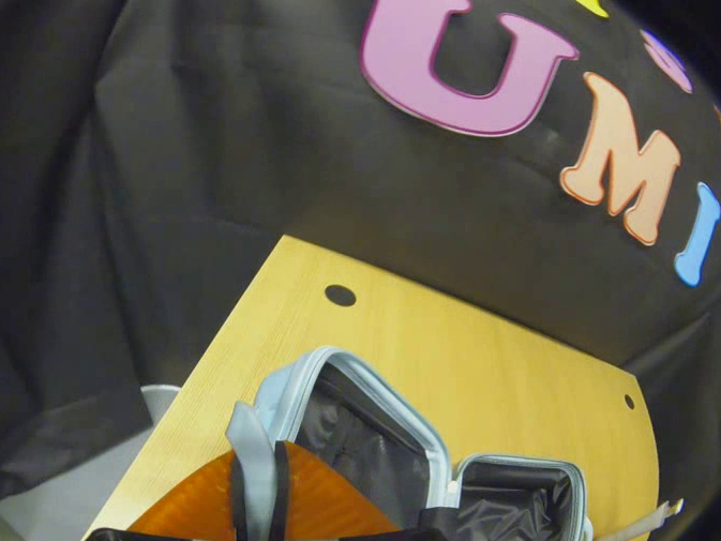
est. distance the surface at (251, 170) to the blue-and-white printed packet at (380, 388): no blue-and-white printed packet in this image
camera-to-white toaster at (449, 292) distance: white toaster not visible
lens-to-surface at (356, 327) distance: 47.3 cm
the wooden table at (493, 375) distance from viewpoint: 50.2 cm
